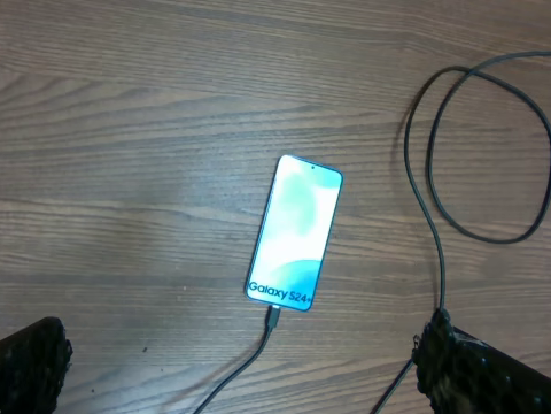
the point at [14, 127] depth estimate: 340 mm
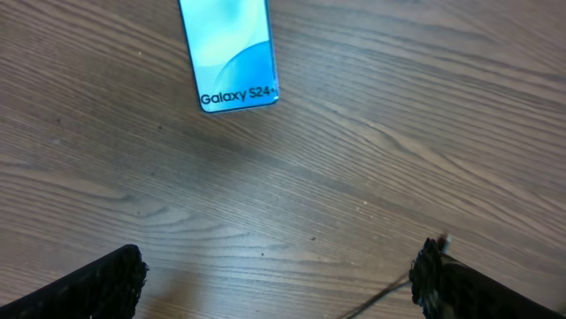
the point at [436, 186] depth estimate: 324 mm
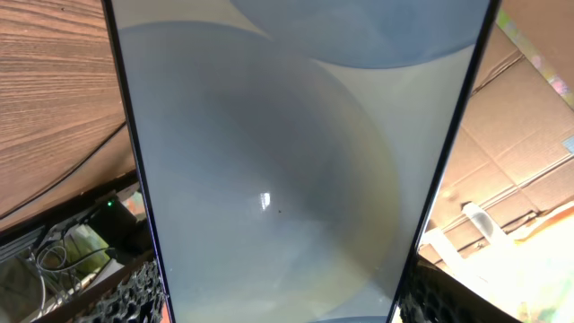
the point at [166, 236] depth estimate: 79 mm
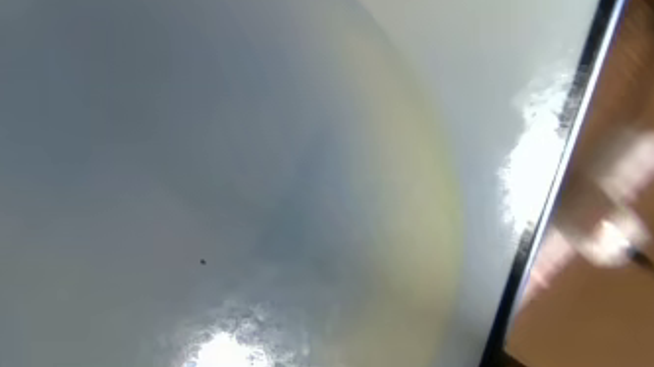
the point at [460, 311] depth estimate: 84 mm
